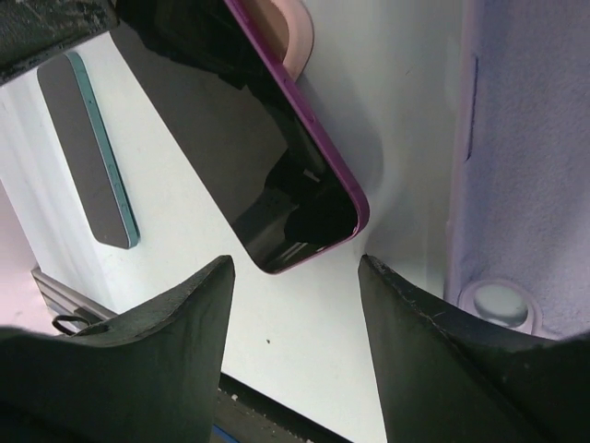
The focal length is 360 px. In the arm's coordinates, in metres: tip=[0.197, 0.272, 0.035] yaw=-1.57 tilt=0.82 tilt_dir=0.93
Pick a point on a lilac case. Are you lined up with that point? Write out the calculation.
Lilac case: pixel (535, 137)
Going straight down, the gripper lands at: (302, 260)
Error right in the image ≈ 0.069 m
Error up in the image ≈ 0.057 m
Image right, in the arm's axes = (cos(yaw), sin(yaw)) = (cos(-1.57), sin(-1.57)) = (0.001, -1.000)
Image up, in the arm's axes = (-sin(yaw), cos(yaw)) = (1.000, 0.001)
Move = error right × image right + error up × image up = 0.069 × (0.001, -1.000) + 0.057 × (1.000, 0.001) = (0.057, -0.069) m
Goal = tip + move = (0.197, 0.272) + (0.057, -0.069) = (0.254, 0.203) m
Length of the move = √(0.057² + (-0.069)²) = 0.089 m
Lined up (within 0.02 m)? 0.089 ≥ 0.02, so no
